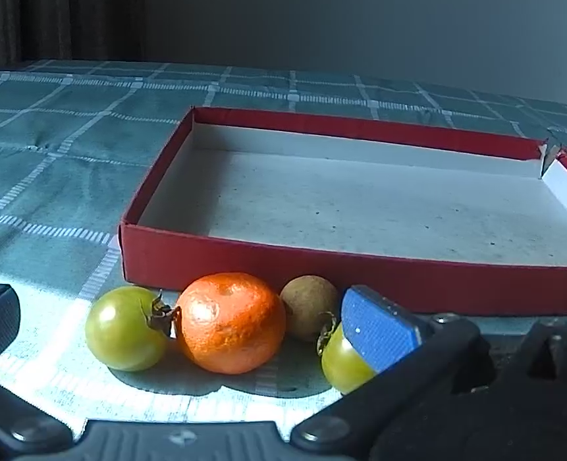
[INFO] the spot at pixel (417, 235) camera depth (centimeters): 30
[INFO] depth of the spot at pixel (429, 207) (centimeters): 33
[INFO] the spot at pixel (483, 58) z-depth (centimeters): 109
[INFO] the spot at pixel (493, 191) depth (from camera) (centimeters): 36
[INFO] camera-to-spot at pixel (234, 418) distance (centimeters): 17
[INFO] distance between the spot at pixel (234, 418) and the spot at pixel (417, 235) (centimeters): 17
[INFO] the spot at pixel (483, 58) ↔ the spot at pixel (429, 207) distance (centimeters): 95
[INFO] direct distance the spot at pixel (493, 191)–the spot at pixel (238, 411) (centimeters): 28
